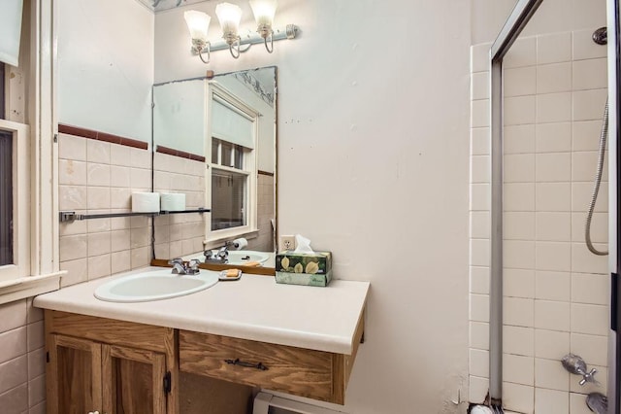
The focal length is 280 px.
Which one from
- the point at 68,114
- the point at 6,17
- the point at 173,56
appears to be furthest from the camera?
the point at 173,56

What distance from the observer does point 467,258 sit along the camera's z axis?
117cm

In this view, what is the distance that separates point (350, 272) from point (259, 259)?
451mm

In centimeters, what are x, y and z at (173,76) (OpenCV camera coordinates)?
(-76, -72, 156)

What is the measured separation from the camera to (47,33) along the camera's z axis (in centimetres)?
108

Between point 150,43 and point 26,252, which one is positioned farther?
point 150,43

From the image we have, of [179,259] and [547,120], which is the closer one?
[547,120]

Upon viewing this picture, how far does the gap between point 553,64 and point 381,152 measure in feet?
2.30

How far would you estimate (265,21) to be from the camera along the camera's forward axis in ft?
4.28

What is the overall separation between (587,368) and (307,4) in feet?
6.27

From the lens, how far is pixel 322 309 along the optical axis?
951mm

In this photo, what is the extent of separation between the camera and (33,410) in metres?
1.05

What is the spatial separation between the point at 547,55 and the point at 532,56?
0.05 meters

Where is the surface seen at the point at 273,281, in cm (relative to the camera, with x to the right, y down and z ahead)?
(-17, 34, 128)

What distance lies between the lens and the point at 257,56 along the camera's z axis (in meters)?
1.41

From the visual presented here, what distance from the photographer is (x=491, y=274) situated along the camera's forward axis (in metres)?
1.13

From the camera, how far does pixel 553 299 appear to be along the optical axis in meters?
1.09

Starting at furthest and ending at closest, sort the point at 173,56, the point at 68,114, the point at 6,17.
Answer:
the point at 173,56
the point at 68,114
the point at 6,17

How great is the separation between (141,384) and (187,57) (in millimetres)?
1530

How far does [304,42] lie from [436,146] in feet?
2.58

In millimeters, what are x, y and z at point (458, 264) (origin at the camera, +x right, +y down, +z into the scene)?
(621, 242, 1182)

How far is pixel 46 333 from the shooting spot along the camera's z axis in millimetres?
1069

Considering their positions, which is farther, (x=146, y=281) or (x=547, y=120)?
(x=146, y=281)
